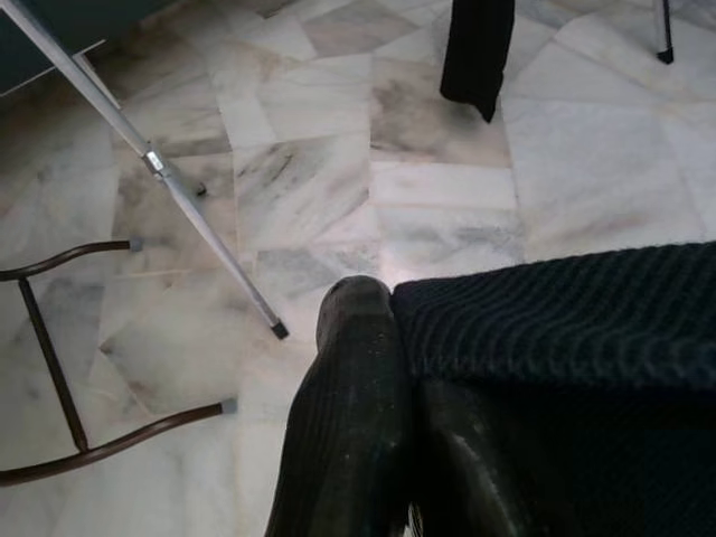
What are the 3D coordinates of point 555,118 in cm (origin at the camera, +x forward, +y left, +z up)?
(98.2, -41.4, 32.6)

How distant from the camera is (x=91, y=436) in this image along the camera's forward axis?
2.601 ft

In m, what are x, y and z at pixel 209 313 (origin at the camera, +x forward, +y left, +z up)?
(0.867, 0.299, -0.089)

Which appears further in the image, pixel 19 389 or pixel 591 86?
pixel 591 86

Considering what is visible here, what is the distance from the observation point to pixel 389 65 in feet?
3.775

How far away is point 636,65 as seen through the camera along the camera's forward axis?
1.022m

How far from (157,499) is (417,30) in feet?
3.996

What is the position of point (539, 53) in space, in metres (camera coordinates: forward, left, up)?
(1.090, -0.422, 0.519)

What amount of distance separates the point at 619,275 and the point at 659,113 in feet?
3.636

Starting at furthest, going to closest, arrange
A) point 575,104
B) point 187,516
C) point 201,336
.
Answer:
1. point 575,104
2. point 201,336
3. point 187,516

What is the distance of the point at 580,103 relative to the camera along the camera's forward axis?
0.993m

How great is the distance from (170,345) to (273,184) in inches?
15.88

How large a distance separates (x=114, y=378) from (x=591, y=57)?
1236mm

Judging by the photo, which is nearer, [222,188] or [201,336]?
[201,336]

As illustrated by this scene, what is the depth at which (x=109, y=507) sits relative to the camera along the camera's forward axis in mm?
747

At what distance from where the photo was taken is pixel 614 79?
1.011 metres

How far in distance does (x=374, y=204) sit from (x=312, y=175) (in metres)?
0.166

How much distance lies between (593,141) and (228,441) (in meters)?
0.916

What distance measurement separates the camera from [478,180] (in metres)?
0.933

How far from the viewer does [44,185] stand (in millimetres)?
1123

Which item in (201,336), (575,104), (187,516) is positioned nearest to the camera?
(187,516)

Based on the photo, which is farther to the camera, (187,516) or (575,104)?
(575,104)

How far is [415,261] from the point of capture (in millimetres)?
864
